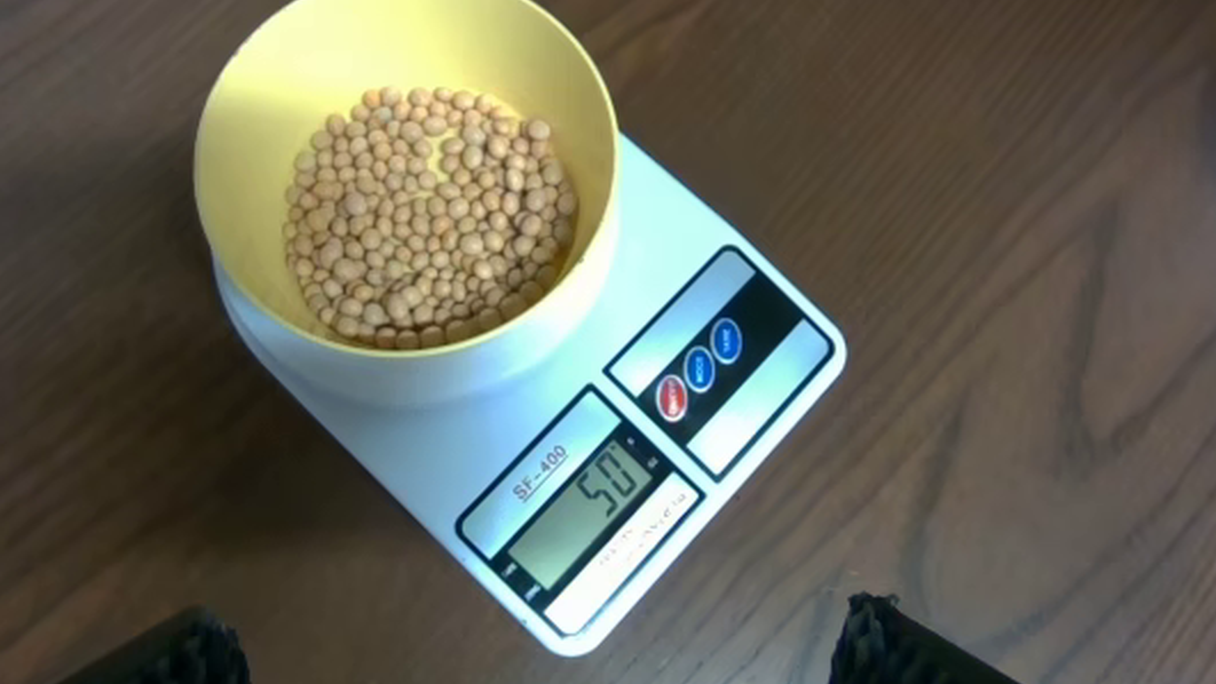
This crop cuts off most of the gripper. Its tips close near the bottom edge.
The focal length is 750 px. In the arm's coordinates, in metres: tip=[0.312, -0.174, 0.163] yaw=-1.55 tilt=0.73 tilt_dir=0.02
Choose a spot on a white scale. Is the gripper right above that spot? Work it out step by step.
White scale: at (569, 472)
Where the gripper would land: (536, 619)
Error right in the image ≈ 0.010 m
Error up in the image ≈ 0.048 m
Image right, in the arm's axes = (cos(yaw), sin(yaw)) = (cos(-1.55), sin(-1.55)) = (0.021, -1.000)
Image up, in the arm's axes = (-sin(yaw), cos(yaw)) = (1.000, 0.021)
Move = error right · image right + error up · image up = 0.010 · (0.021, -1.000) + 0.048 · (1.000, 0.021) = (0.048, -0.009) m
Goal = tip + move = (0.312, -0.174) + (0.048, -0.009) = (0.360, -0.183) m
Distance to move = √(0.048² + (-0.009)²) = 0.049 m
Lined up (within 0.02 m)? 0.049 ≥ 0.02, so no
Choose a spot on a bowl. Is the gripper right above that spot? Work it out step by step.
Bowl: at (406, 33)
Where the gripper would land: (536, 619)
Error right in the image ≈ -0.044 m
Error up in the image ≈ 0.182 m
Image right, in the arm's axes = (cos(yaw), sin(yaw)) = (cos(-1.55), sin(-1.55)) = (0.021, -1.000)
Image up, in the arm's axes = (-sin(yaw), cos(yaw)) = (1.000, 0.021)
Move = error right · image right + error up · image up = -0.044 · (0.021, -1.000) + 0.182 · (1.000, 0.021) = (0.181, 0.048) m
Goal = tip + move = (0.312, -0.174) + (0.181, 0.048) = (0.493, -0.126) m
Distance to move = √(0.181² + 0.048²) = 0.187 m
Lined up (within 0.02 m)? 0.187 ≥ 0.02, so no
